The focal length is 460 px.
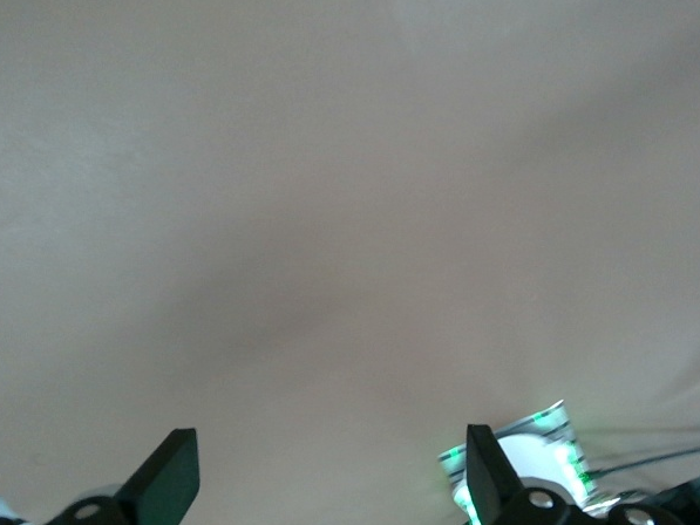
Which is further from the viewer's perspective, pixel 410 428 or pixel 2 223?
pixel 410 428

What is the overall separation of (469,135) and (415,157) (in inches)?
2.52

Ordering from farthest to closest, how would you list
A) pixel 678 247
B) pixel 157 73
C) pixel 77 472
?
pixel 77 472, pixel 678 247, pixel 157 73

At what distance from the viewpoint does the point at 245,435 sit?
0.633 m

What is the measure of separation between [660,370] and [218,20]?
0.717 m

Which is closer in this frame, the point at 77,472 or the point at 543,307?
the point at 543,307

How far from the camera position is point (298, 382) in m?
0.606

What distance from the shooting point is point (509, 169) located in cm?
51.4

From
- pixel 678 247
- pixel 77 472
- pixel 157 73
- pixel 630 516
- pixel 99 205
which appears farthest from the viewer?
pixel 77 472

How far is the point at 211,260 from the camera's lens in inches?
21.23

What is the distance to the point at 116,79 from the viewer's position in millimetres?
464

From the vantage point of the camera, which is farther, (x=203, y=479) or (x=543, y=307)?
(x=203, y=479)

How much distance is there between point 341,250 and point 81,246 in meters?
0.298

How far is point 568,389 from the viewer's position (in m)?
0.632

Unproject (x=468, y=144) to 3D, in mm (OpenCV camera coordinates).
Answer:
(132, -132, 503)

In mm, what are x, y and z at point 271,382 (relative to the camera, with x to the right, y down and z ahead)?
(-103, 159, 604)

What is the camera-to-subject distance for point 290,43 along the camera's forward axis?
0.459 metres

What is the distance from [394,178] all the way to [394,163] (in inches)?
0.67

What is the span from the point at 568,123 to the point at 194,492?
1.678ft

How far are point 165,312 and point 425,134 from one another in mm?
373

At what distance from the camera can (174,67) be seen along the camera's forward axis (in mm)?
462

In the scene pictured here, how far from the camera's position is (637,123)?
50.0cm

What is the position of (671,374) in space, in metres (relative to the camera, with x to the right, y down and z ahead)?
(0.460, 0.160, 0.630)
